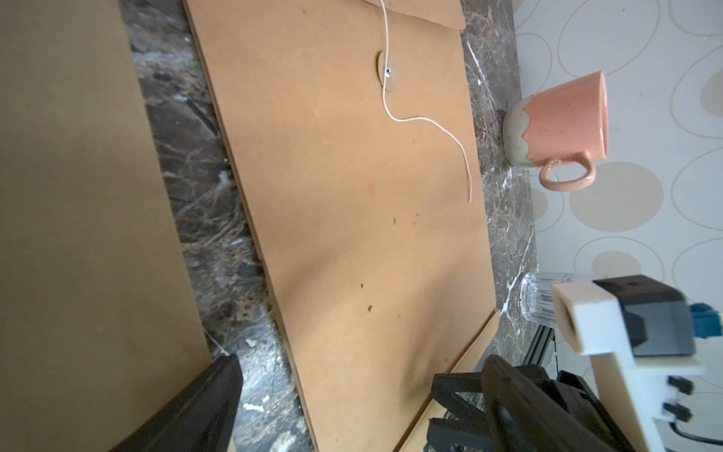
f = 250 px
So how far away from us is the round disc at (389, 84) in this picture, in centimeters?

~17.6 cm.

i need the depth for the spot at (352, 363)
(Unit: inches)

~5.8 in.

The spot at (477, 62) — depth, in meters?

~0.283 m.

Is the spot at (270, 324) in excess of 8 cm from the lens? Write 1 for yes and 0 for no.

1

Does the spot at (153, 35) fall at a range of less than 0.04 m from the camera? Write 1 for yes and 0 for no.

0

